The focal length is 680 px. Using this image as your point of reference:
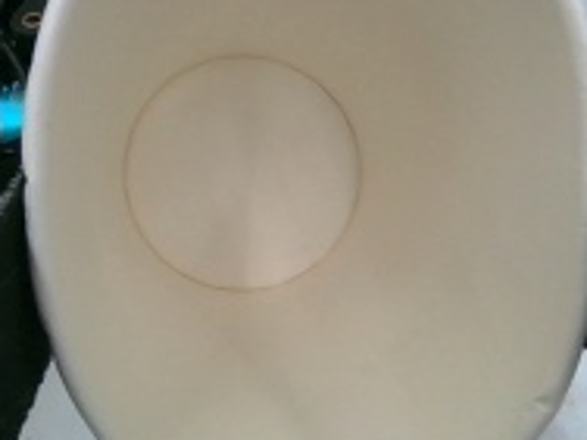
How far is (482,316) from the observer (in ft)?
0.346

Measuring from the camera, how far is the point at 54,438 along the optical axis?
0.836 ft

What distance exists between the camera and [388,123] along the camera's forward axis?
0.416 feet

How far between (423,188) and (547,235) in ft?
0.092

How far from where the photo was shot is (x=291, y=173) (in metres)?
0.145

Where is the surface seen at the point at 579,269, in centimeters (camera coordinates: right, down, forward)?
(3.9, 0.7, 9.6)

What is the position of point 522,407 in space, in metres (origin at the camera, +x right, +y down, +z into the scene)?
(0.032, 0.026, 0.097)

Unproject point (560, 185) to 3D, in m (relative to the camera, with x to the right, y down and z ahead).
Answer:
(0.038, -0.005, 0.098)

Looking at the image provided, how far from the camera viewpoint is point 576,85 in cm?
9.6

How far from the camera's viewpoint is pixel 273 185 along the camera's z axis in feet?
0.477

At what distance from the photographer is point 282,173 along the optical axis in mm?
145

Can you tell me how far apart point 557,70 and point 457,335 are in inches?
1.65

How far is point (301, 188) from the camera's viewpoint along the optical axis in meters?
0.145

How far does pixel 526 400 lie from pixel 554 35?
51mm

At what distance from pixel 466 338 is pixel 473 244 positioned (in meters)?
0.015

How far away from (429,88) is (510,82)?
15 mm

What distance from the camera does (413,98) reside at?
0.119m
